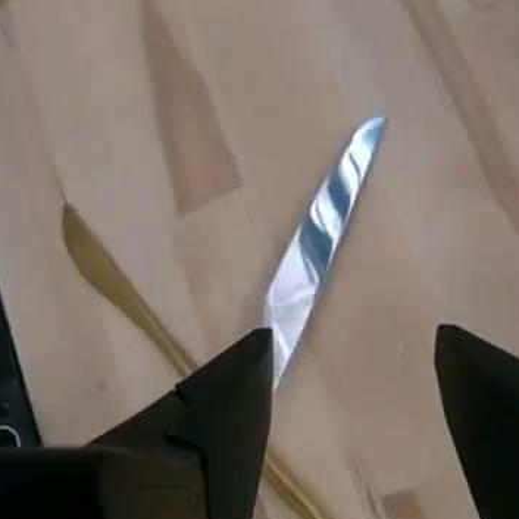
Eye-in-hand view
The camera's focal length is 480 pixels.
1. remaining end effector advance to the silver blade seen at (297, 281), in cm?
7.0 centimeters
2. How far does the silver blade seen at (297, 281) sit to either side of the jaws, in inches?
0.6 inches to the left
